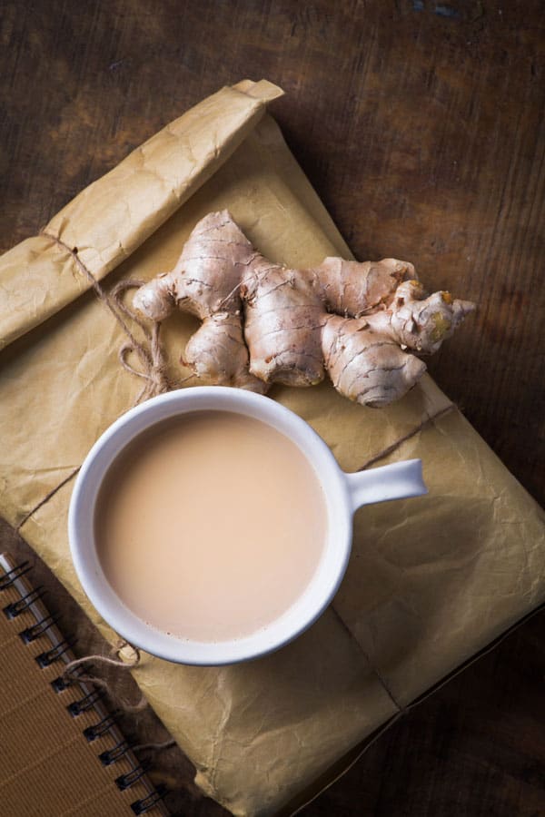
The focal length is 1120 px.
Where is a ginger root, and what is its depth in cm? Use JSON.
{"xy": [299, 317], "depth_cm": 41.1}
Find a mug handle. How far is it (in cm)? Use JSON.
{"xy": [386, 483], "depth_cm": 37.0}
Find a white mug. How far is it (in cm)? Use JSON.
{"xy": [327, 565], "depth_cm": 38.6}
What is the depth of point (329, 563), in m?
0.385
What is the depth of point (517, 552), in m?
0.429
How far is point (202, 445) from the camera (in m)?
0.395
